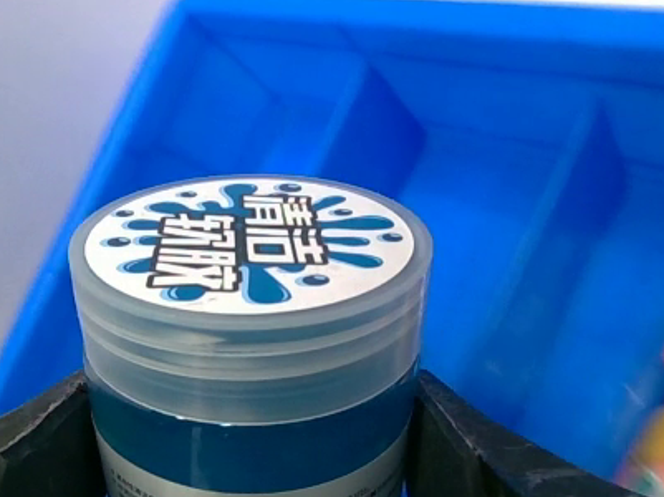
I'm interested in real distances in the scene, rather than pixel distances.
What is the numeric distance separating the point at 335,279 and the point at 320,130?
216 mm

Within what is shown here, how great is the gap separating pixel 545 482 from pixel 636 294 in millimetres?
157

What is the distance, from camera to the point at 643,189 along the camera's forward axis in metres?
0.224

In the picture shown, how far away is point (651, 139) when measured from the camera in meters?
0.198

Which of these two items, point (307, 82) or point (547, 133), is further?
point (307, 82)

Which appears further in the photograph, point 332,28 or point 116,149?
point 116,149

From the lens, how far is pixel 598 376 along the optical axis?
0.710 ft

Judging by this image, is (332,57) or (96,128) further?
(96,128)

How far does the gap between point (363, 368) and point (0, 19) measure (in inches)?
10.55

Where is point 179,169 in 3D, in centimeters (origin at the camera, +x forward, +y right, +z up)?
(28.4, -6.7, 3.4)

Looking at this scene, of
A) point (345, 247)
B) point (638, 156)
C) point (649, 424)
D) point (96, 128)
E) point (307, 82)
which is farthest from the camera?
point (96, 128)

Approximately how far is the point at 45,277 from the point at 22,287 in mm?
92

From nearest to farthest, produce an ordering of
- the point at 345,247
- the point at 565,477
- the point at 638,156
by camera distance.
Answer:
the point at 565,477 < the point at 345,247 < the point at 638,156

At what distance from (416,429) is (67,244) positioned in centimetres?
18.4

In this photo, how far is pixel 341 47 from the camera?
233 mm

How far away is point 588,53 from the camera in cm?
17.6

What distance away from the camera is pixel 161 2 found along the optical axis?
0.341m

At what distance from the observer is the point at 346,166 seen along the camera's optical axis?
0.794ft

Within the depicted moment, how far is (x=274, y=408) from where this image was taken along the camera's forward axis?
93 mm

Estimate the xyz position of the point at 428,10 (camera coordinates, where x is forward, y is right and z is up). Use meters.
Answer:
(0.203, 0.028, 0.070)

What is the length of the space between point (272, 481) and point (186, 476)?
14mm

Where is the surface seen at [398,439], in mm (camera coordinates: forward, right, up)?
(115, 12, -34)

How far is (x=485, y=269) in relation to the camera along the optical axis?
0.248m
